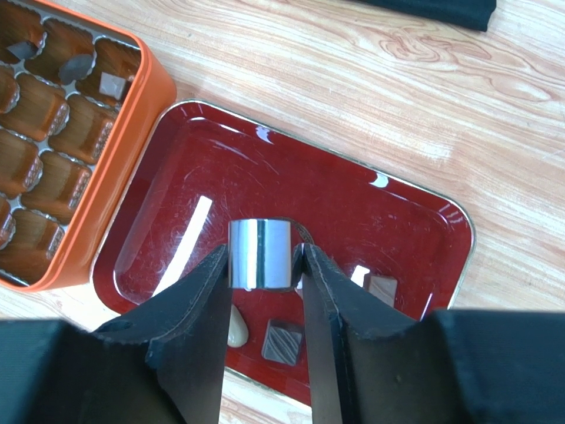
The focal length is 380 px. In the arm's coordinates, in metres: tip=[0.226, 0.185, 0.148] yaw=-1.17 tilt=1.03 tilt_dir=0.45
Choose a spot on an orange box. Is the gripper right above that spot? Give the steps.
Orange box: at (123, 168)
Going straight down, the gripper lands at: (264, 254)
Offset right in the image: about -0.108 m
Offset up in the image: about 0.063 m
Image right, in the arm's axes = (cos(yaw), sin(yaw)) = (cos(-1.17), sin(-1.17)) = (0.390, -0.921)
Image up, in the arm's axes = (-sin(yaw), cos(yaw)) = (0.921, 0.390)
Move = offset right * image right + offset up * image up = -0.108 * (0.390, -0.921) + 0.063 * (0.921, 0.390) = (0.016, 0.124) m
New position = tip + move = (0.226, 0.185) + (0.016, 0.124) = (0.242, 0.309) m
Distance to move = sqrt(0.016^2 + 0.124^2) = 0.125 m
Lined up (within 0.02 m)? 0.125 >= 0.02, so no
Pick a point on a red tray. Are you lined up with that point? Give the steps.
Red tray: at (186, 176)
Going straight down, the gripper lands at: (264, 254)
Offset right in the image: about -0.073 m
Offset up in the image: about 0.064 m
Image right, in the arm's axes = (cos(yaw), sin(yaw)) = (cos(-1.17), sin(-1.17)) = (0.390, -0.921)
Image up, in the arm's axes = (-sin(yaw), cos(yaw)) = (0.921, 0.390)
Move = offset right * image right + offset up * image up = -0.073 * (0.390, -0.921) + 0.064 * (0.921, 0.390) = (0.030, 0.092) m
New position = tip + move = (0.226, 0.185) + (0.030, 0.092) = (0.256, 0.277) m
Distance to move = sqrt(0.030^2 + 0.092^2) = 0.097 m
Lined up (within 0.02 m)? 0.097 >= 0.02, so no
